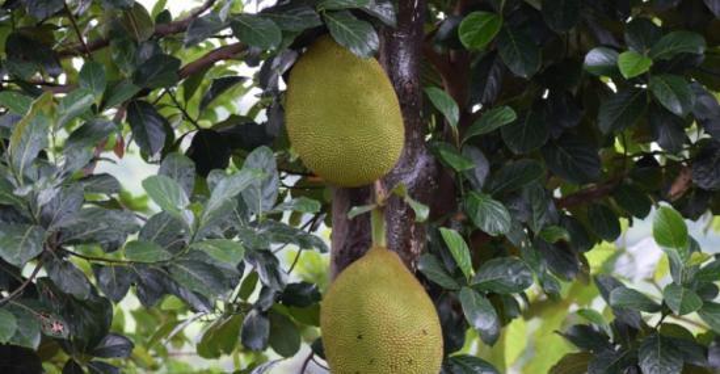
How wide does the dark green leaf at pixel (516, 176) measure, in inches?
Somewhere near 2.6 in.
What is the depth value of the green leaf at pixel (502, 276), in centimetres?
Approximately 373.0 cm.
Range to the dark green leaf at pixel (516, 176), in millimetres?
3906 mm, roughly.
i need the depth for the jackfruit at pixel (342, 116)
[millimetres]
Around 3517 mm.
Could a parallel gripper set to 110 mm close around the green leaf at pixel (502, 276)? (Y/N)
Y
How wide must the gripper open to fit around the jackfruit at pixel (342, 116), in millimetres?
I'd estimate 235 mm.
